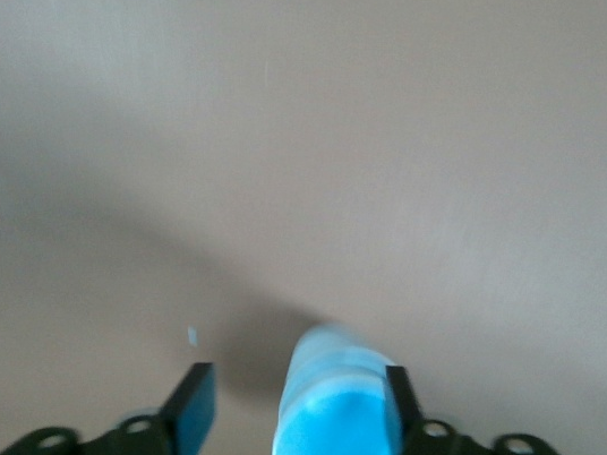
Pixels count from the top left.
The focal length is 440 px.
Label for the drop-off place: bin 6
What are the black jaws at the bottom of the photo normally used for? Gripping and holding objects
Checking: how far is pixel x=7, y=305 from my camera right now (cm)? Answer in a sentence. It's about 31.0 centimetres away.
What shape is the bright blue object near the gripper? It looks roughly cylindrical, with a rounded, narrower far end.
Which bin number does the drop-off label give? Bin 6
Please identify which of pixel x=573, y=332 and the cup seen at x=334, y=434 is nearest the camera. Answer in a sentence. The closer one is the cup seen at x=334, y=434.
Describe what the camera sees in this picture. A plain greyish surface with soft shadows fills most of the view. At the bottom edge there are two dark gripper fingers, with a bright light-blue rounded object next to the right one. A small pale-blue mark shows on the surface to the left of that object.
